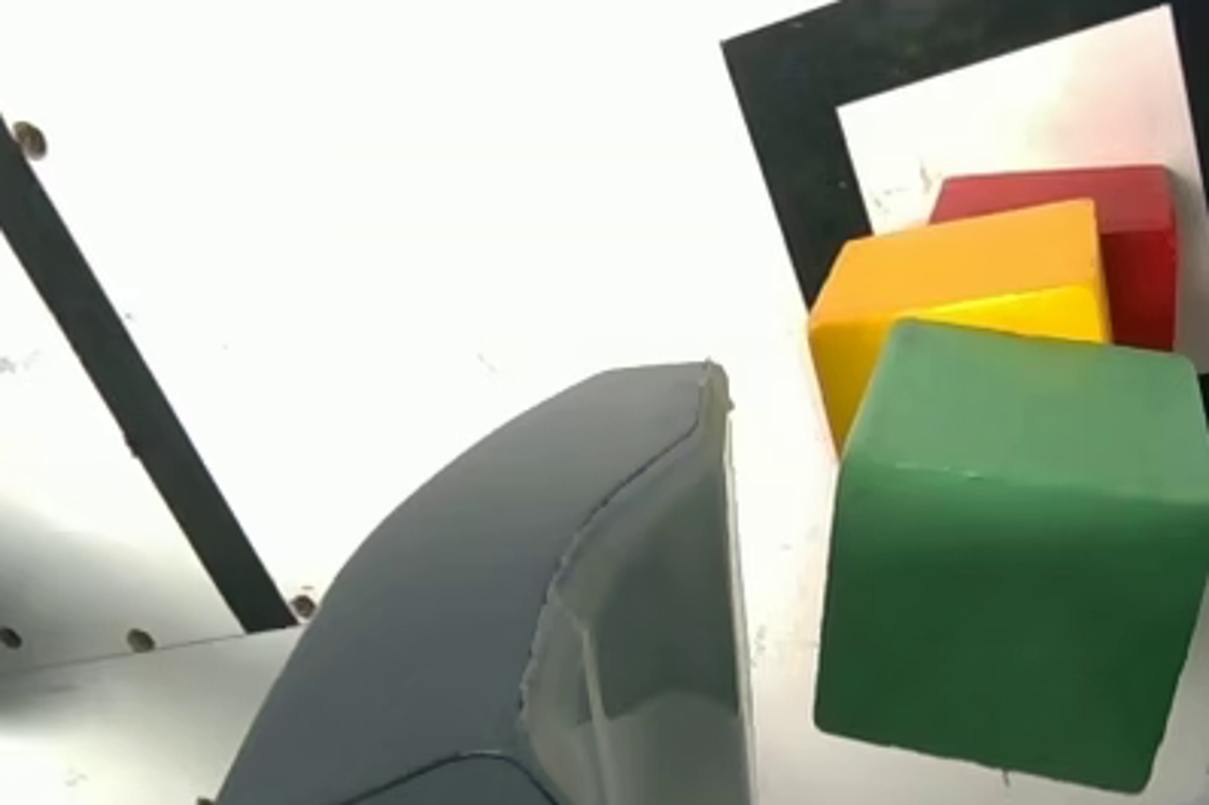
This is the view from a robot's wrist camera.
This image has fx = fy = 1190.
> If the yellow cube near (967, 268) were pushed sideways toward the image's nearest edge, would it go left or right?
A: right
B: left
A: right
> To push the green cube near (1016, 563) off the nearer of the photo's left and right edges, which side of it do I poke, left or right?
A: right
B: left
B: left
